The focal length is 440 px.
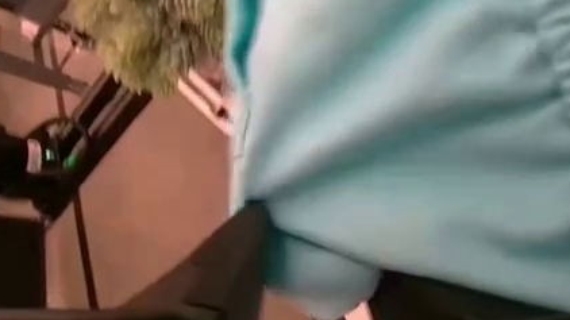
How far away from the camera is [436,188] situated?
0.086m

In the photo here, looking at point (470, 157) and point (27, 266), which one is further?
point (27, 266)

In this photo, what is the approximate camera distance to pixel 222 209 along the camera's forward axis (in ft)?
4.676

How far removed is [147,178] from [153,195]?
8.2cm

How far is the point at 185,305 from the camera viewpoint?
0.058m

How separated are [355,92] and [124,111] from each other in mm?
361

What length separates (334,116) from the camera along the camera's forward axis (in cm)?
9.2

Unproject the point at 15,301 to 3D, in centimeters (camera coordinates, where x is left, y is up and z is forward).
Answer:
(110.4, -58.1, 174.9)

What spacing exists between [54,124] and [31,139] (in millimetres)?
31

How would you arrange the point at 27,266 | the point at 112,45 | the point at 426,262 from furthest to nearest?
the point at 27,266 → the point at 112,45 → the point at 426,262

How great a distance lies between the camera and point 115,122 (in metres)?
0.414

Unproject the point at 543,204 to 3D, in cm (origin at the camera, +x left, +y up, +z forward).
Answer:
(-4.5, -0.8, 7.8)

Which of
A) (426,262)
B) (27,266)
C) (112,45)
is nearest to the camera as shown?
(426,262)

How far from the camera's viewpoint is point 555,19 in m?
0.076

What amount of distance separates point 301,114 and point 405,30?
27 millimetres

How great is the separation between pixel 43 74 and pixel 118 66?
1.968 meters

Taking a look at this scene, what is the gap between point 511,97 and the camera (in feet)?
0.263

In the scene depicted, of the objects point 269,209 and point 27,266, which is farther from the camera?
point 27,266

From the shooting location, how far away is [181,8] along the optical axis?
8.39 inches

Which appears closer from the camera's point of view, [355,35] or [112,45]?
[355,35]

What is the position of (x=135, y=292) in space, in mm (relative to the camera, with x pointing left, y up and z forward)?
(555, -491, 1612)

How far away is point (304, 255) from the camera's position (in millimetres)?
94

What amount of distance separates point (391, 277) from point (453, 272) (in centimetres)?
1.7
